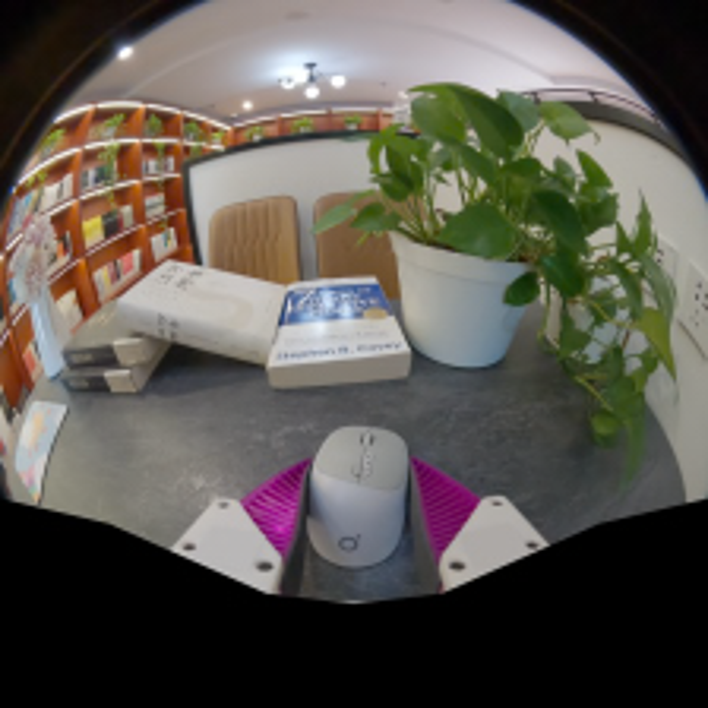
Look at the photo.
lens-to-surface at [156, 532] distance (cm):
13.3
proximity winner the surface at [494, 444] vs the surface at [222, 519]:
surface at [222, 519]
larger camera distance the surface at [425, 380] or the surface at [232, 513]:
surface at [425, 380]
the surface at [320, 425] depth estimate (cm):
23.4
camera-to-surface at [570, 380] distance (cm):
25.8
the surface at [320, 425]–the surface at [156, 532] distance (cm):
17.9
